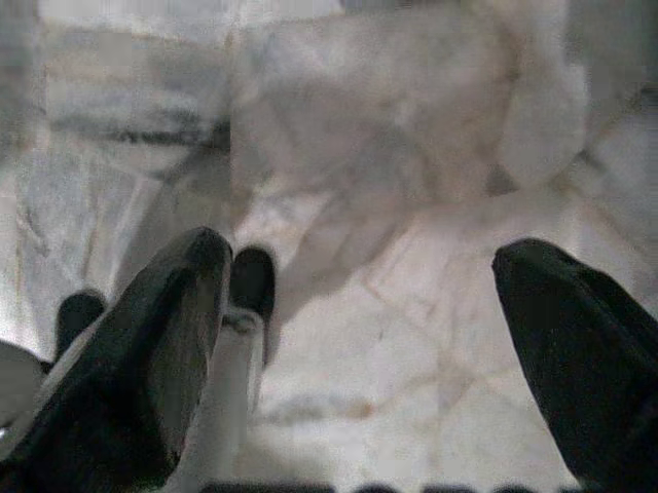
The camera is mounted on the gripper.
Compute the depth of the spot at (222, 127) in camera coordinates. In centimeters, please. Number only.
63.2

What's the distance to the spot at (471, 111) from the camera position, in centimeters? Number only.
66.8

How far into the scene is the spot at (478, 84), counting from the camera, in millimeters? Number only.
670

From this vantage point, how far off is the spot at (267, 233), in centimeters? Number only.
63.9

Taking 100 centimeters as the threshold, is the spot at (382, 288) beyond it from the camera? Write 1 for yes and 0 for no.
0

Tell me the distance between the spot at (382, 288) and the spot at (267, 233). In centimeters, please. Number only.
19.8

